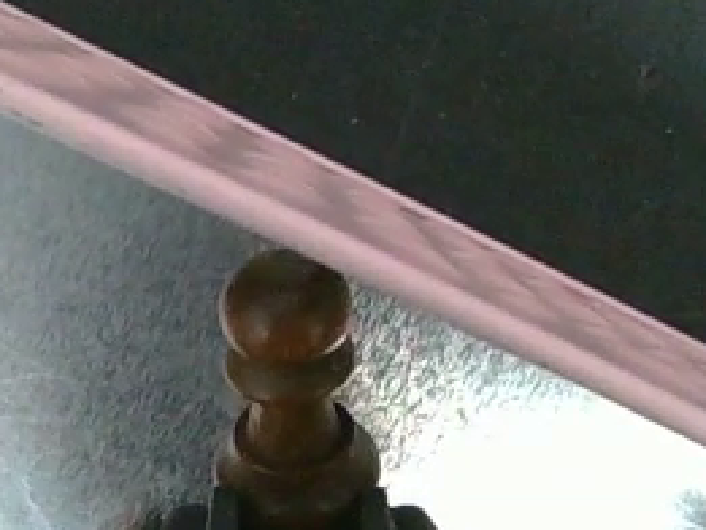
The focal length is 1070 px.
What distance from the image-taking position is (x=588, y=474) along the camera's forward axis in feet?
0.37

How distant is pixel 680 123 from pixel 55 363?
6.8 cm

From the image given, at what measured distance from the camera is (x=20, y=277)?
0.11 metres

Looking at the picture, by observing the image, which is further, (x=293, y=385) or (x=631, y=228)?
(x=631, y=228)

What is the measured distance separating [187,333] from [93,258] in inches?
0.48

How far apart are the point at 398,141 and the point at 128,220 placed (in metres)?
0.03

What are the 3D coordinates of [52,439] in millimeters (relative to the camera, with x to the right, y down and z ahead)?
(-31, 18, 109)

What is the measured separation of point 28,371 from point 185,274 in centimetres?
1.9

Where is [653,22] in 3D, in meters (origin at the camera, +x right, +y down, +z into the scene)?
(0.030, -0.024, 0.106)

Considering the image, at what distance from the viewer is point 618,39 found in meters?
0.11

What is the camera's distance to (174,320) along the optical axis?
107 millimetres

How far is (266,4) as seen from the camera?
0.10m

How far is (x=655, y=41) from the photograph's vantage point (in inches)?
4.18

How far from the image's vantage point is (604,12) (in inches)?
4.15

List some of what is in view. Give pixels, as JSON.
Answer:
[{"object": "pink tray", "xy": [242, 185]}]

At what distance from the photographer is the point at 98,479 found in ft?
0.36
